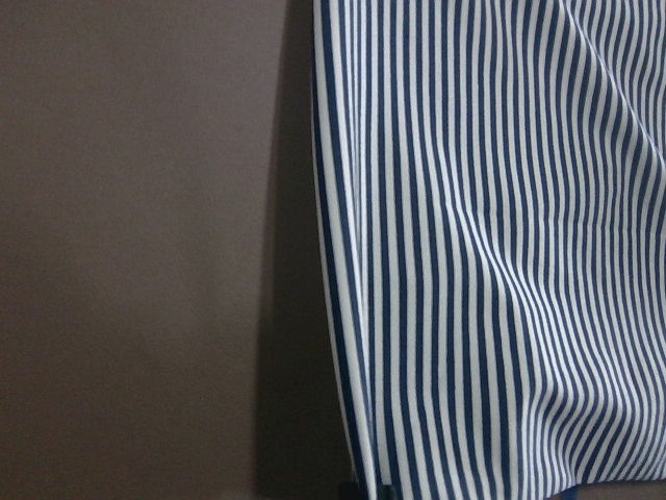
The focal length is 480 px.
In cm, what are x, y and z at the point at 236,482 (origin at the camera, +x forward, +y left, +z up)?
(15.8, 3.2, -7.5)

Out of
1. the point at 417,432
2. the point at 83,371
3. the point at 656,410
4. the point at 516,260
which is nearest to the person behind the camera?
the point at 83,371

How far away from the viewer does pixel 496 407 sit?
0.630ft

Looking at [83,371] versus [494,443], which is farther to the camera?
[494,443]

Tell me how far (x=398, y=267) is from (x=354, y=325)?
4.1 centimetres

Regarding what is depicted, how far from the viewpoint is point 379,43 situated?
0.192 meters

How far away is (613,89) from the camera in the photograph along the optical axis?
0.236 meters

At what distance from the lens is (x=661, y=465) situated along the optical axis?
9.08 inches

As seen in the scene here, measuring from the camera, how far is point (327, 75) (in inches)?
6.90

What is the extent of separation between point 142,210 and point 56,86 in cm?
4.5

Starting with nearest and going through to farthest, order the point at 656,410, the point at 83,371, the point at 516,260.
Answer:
the point at 83,371 < the point at 516,260 < the point at 656,410

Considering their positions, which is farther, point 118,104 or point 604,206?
point 604,206

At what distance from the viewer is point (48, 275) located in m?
0.142

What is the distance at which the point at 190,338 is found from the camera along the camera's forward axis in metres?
0.156

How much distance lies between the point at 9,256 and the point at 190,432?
7.5cm

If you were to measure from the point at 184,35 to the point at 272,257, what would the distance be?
0.264 ft

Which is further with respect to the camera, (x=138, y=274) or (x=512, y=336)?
(x=512, y=336)

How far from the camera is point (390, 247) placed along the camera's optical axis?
0.187 meters

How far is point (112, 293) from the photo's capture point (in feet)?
0.487

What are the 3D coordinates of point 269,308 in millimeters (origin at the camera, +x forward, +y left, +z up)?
(167, 22, -19)

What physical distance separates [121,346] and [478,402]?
0.133 meters

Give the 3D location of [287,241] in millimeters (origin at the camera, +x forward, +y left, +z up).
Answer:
(172, 16, 4)
